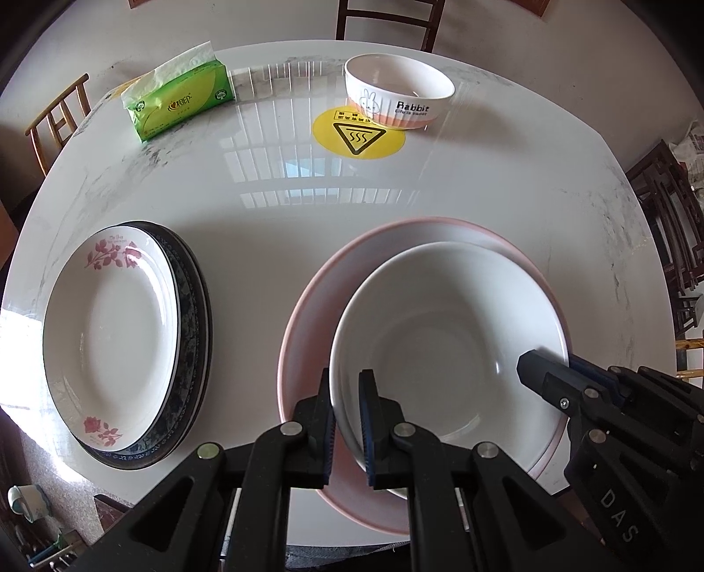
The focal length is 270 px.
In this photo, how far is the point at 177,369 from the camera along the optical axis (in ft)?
0.441

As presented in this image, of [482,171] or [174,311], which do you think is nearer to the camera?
[174,311]

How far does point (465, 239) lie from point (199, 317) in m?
0.163

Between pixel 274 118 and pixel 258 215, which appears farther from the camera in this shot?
pixel 274 118

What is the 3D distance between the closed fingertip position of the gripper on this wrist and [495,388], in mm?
91

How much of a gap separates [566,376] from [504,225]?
18.9 centimetres

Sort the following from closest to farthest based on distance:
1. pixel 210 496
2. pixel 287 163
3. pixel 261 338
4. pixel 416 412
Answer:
1. pixel 210 496
2. pixel 416 412
3. pixel 261 338
4. pixel 287 163

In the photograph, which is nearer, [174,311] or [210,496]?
[210,496]

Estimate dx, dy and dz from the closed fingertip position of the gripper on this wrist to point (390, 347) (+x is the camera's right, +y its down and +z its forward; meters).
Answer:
(0.024, -0.011, 0.014)

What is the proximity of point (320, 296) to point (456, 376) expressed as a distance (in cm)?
9.6

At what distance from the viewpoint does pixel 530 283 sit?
0.110 metres

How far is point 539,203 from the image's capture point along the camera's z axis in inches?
9.57

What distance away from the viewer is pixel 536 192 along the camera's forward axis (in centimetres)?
24.8

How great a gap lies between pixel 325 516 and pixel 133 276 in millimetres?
236

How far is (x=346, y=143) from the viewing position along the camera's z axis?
0.237 meters

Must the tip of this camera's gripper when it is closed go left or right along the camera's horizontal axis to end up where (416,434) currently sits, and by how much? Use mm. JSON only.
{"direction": "right", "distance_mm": 22}

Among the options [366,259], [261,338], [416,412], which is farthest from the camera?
[261,338]

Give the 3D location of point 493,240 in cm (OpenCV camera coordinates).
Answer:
(7.4, -3.2, 11.9)

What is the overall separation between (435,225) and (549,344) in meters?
0.085

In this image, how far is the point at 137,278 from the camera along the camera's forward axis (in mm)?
166

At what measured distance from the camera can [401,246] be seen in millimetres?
124

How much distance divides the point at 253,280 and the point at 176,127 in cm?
25.9

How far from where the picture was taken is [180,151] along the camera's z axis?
0.740 ft

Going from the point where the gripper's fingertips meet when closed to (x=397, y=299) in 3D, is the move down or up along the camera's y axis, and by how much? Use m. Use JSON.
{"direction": "up", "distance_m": 0.037}

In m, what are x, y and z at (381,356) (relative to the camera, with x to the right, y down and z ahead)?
(0.019, 0.028, 0.142)

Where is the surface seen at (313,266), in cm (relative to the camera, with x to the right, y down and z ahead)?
(-2.5, -2.8, 19.9)

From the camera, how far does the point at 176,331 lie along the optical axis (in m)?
0.136
